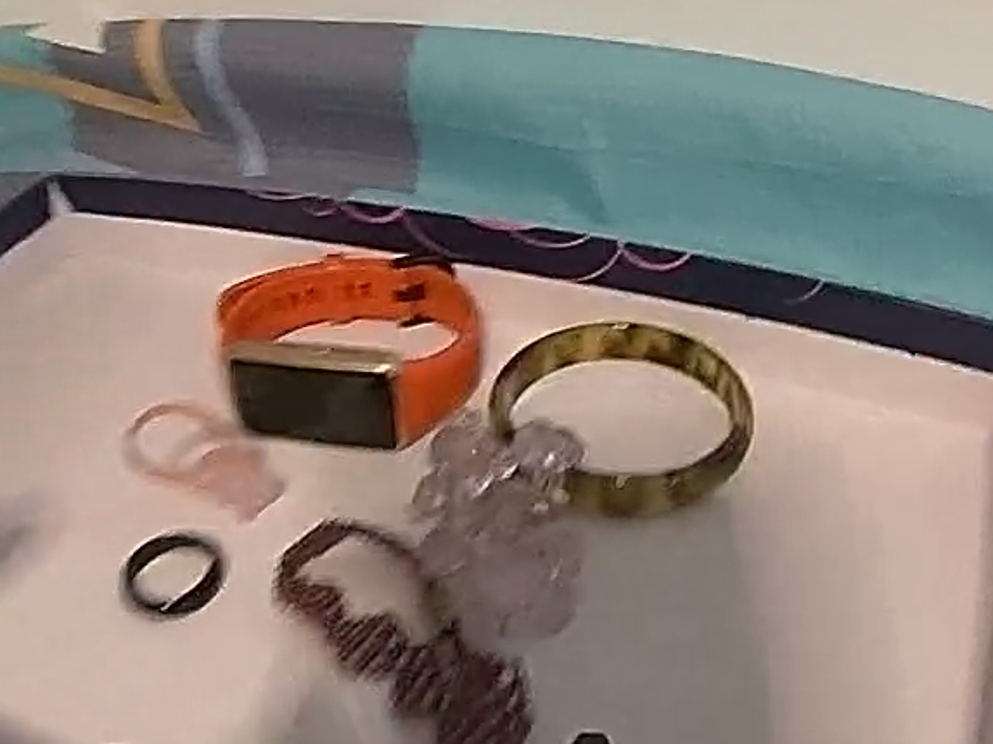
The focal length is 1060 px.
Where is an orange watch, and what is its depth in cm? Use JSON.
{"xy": [336, 395], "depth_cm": 24.0}
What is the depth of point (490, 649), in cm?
20.0
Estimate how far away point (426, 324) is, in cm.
28.4
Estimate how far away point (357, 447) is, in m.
0.248
